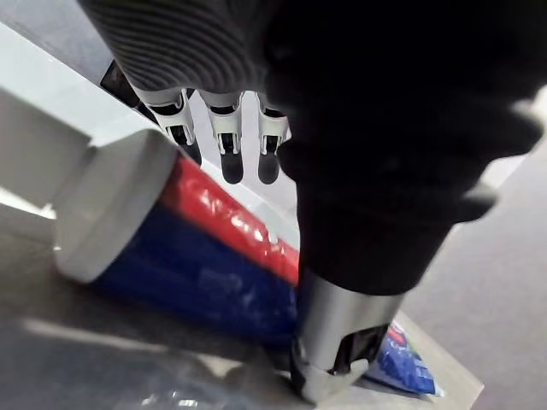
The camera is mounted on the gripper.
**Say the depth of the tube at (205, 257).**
About 6.7 centimeters.

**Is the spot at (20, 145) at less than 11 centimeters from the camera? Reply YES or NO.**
YES.

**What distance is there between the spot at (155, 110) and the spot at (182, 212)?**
About 8.3 centimeters.

